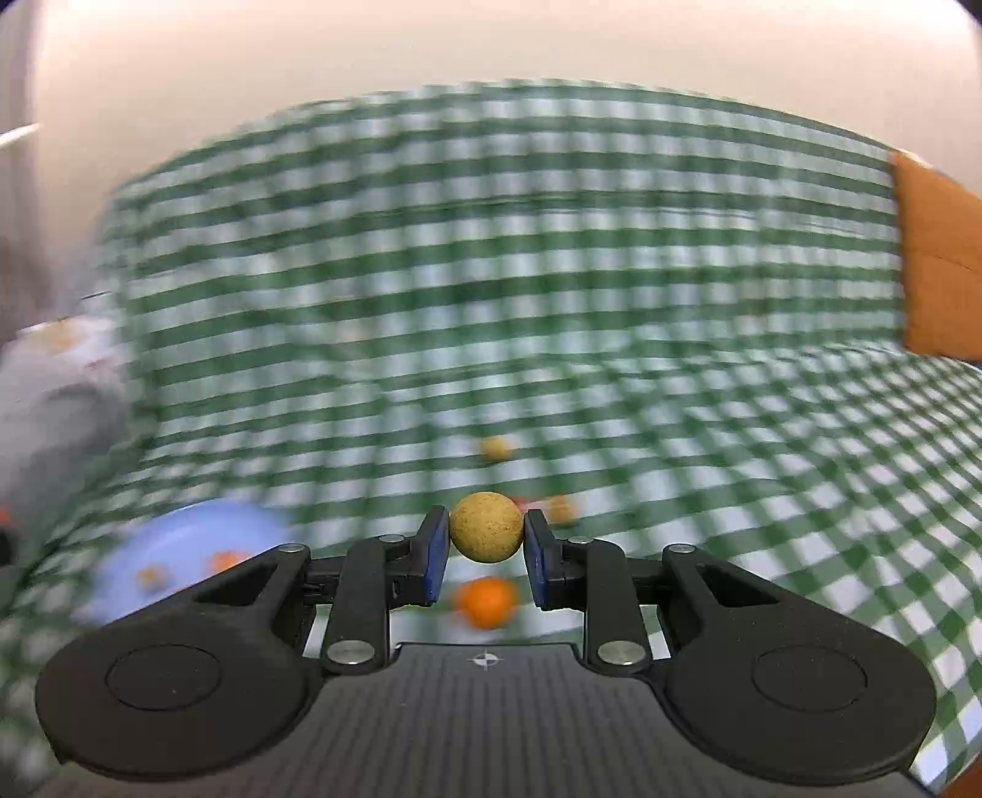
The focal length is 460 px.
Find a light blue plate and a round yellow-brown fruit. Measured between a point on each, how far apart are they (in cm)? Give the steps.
Light blue plate: pixel (175, 544), depth ~ 36.1 cm
Round yellow-brown fruit: pixel (485, 522), depth ~ 13.3 cm
Offset across the image ~ 32.0 cm
Depth offset = 36.1 - 13.3 = 22.8 cm
Straight-line distance = sqrt(offset across the image**2 + depth offset**2) = sqrt(32.0**2 + 22.8**2) = 39.3 cm
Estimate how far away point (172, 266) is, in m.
0.55
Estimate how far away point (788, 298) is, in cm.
61.7
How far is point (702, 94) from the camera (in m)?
0.55
